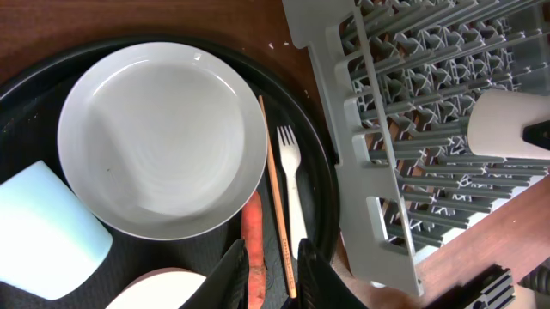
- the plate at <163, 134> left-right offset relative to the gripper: Left by 11.1 centimetres
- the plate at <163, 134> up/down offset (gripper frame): Down by 3.1 centimetres
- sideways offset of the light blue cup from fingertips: Left by 15.1 centimetres
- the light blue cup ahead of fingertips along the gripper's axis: 7.4 centimetres
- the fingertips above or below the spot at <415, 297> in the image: Above
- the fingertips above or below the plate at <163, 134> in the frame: Below
